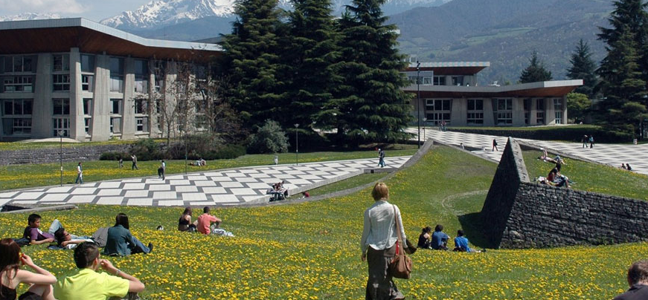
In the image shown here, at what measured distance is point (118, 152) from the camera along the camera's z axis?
197ft

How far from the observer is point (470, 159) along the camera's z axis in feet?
158

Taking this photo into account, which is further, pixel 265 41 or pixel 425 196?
pixel 265 41

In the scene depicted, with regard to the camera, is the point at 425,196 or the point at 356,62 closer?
the point at 425,196

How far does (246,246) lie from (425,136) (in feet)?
197

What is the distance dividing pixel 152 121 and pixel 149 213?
53216 millimetres

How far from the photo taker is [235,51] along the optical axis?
6923 cm

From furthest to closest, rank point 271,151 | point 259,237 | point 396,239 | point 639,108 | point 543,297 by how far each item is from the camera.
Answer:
point 639,108 → point 271,151 → point 259,237 → point 543,297 → point 396,239

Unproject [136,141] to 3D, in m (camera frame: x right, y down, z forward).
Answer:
(-17.44, -0.79, 64.12)

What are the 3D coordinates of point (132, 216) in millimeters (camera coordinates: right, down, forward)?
(-7090, 2481, 25525)

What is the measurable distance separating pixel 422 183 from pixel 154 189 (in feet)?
50.6

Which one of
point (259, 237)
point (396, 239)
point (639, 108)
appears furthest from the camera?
point (639, 108)

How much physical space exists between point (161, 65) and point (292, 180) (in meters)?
37.7

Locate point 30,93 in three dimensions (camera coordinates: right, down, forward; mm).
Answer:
(-31566, -6136, 74982)

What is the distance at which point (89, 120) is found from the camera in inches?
2977

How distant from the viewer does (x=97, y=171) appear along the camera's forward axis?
163 feet

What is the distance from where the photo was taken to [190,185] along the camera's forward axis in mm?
41626

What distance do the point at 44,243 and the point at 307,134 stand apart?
52.4 m

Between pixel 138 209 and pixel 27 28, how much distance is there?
49246 mm

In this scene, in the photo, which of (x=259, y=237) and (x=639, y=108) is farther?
(x=639, y=108)

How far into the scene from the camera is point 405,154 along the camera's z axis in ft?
199

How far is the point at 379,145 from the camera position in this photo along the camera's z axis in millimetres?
66489

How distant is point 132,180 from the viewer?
145 ft
